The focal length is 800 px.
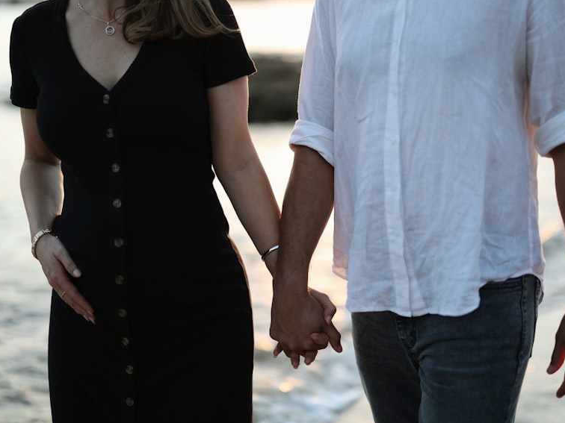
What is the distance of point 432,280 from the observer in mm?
1836

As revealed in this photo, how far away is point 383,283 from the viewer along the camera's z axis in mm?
1911

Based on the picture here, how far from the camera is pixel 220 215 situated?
7.39 ft

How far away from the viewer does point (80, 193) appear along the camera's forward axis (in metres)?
2.20

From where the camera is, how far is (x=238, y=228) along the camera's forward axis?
365 inches

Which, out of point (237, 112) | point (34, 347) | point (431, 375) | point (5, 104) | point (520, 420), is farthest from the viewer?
point (5, 104)

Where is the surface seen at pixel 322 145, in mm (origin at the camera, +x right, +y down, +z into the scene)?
(103, -169, 2064)

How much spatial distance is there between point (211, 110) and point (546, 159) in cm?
1277

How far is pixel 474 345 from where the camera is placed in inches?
71.1

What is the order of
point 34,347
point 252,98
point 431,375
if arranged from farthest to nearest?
point 252,98 → point 34,347 → point 431,375

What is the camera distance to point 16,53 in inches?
91.6

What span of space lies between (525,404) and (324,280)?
299 centimetres

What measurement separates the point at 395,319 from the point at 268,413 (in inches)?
112

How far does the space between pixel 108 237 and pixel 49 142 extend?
12.4 inches

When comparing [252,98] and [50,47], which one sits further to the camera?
[252,98]

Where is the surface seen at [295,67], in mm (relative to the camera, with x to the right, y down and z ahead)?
(363, -3999, 22221)

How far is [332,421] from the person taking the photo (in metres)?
4.38

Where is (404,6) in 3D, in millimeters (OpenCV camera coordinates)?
(281, -473, 1834)

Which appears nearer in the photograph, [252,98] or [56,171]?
[56,171]

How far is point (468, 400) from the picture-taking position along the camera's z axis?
180 cm

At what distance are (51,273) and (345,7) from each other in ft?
3.47

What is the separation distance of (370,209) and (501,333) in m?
0.41

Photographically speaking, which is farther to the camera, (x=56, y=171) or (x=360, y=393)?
(x=360, y=393)
